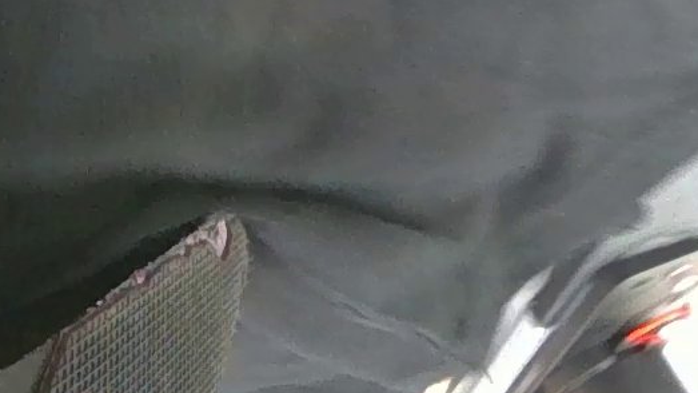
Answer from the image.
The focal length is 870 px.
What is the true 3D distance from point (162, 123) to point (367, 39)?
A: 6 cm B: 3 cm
B

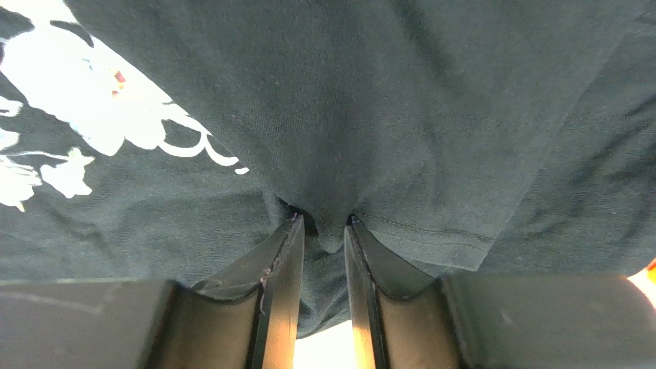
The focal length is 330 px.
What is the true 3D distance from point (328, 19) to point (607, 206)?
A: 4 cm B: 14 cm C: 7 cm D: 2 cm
B

